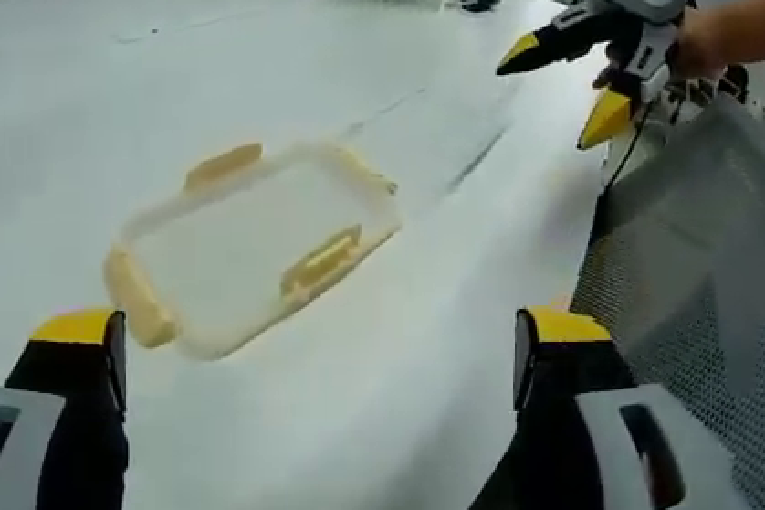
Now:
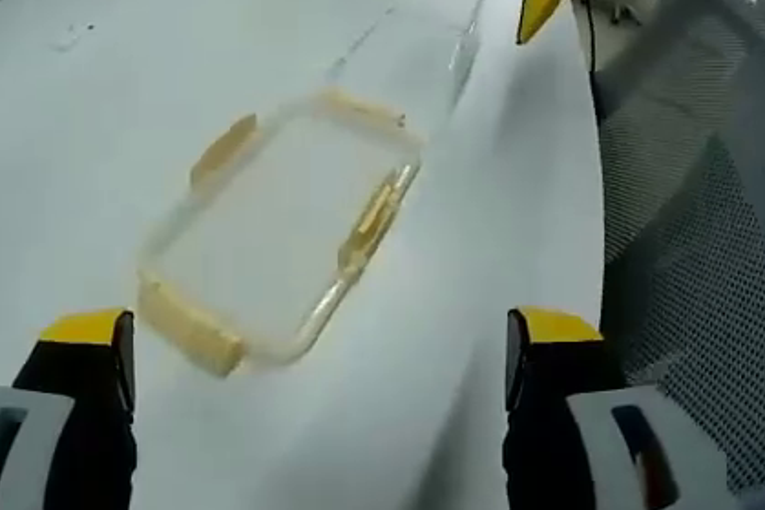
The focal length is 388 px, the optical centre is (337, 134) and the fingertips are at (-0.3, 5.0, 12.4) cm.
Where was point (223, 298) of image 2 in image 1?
[176, 286]
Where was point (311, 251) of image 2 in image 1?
[266, 273]
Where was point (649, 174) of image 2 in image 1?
[628, 292]
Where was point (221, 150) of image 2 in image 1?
[220, 166]
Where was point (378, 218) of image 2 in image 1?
[330, 261]
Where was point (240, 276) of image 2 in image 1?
[196, 274]
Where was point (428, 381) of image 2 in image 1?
[324, 411]
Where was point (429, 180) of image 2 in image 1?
[400, 246]
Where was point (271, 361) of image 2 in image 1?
[194, 350]
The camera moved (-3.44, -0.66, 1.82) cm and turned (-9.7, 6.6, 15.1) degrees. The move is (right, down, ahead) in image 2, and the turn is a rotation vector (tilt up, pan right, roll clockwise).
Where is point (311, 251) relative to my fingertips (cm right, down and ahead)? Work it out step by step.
Match in image 1: (266, 273)
Lens distortion: small
With the camera's turn undone = (266, 273) rotated by (9.7, -6.6, -15.1) degrees = (253, 224)
Shift in x = 253 - 311 = -58 px
Pixels from centre = 253 - 337 = -84 px
Depth = (focal length * move right - pixels from centre * move ahead) / shift = (388 * (-3.44) - (-84) * 1.82) / (-58) = (-1334.72 - (-152.88)) / (-58) = -1181.84 / (-58) = 20.4 cm
Right of the camera ≈ -1.4 cm
Down from the camera ≈ 6.3 cm
Offset = (right, down, depth) - fingertips = (-1.4, 6.3, 20.4) - (-0.3, 5.0, 12.4) = (-1.1, 1.3, 8.0) cm
Between the fingers? no
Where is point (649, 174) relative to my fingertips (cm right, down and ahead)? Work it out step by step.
Match in image 1: (628, 292)
Lens distortion: large, but it has little effect on this depth
With the camera's turn undone = (628, 292) rotated by (9.7, -6.6, -15.1) degrees = (574, 146)
Shift in x = 574 - 649 = -75 px
Pixels from centre = 574 - 337 = 237 px
Depth = (focal length * move right - pixels from centre * move ahead) / shift = (388 * (-3.44) - 237 * 1.82) / (-75) = (-1334.72 - 431.34) / (-75) = -1766.06 / (-75) = 23.5 cm
Right of the camera ≈ 25.0 cm
Down from the camera ≈ 3.2 cm
Offset = (right, down, depth) - fingertips = (25.0, 3.2, 23.5) - (-0.3, 5.0, 12.4) = (25.3, -1.8, 11.1) cm
Between the fingers? no
